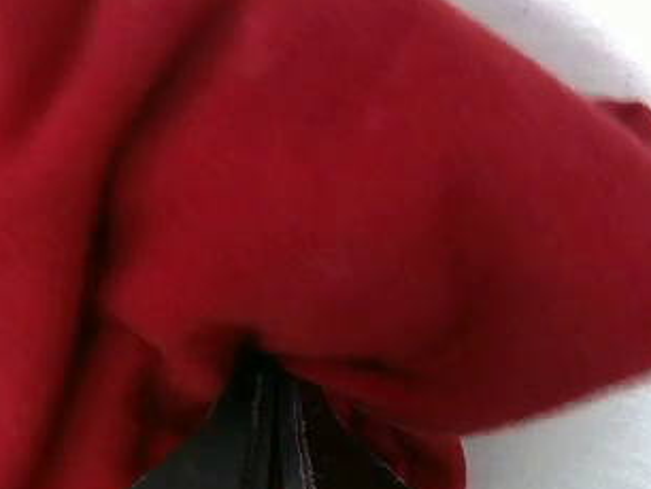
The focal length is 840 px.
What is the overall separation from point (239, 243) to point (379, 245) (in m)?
0.019

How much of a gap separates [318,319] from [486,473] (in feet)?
0.180

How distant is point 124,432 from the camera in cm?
13.4

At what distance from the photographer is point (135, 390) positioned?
0.436ft

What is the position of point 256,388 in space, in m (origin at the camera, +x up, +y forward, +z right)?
(-0.021, 0.124, -0.010)

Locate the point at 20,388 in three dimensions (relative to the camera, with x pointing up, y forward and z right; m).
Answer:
(-0.022, 0.127, -0.048)

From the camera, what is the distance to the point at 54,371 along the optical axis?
127 mm

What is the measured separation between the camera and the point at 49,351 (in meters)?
0.125

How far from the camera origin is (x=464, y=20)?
11.5 centimetres

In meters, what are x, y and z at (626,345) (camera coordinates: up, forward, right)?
(-0.014, 0.120, 0.043)

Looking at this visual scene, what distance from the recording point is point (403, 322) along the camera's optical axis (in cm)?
11.8

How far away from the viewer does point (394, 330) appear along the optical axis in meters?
0.119

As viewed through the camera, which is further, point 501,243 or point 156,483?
point 501,243

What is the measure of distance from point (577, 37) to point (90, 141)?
0.074 m

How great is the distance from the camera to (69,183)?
4.53 inches

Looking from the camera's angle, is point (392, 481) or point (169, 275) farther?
point (169, 275)

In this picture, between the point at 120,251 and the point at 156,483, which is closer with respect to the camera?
the point at 156,483

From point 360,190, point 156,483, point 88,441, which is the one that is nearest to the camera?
point 156,483

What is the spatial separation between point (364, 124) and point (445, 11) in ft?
0.061

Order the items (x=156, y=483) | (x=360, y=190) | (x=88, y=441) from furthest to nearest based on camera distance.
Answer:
(x=88, y=441) → (x=360, y=190) → (x=156, y=483)

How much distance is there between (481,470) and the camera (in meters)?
0.151

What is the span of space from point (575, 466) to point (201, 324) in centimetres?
7.2
